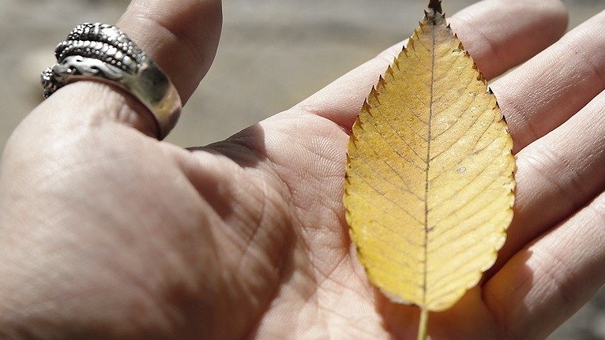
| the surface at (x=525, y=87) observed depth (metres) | 0.268 |
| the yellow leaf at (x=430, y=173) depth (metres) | 0.243 |
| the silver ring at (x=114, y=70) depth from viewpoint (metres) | 0.228 |
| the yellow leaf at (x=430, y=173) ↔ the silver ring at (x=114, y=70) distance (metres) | 0.062 |
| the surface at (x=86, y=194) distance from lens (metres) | 0.216 |
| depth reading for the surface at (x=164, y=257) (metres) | 0.217 |
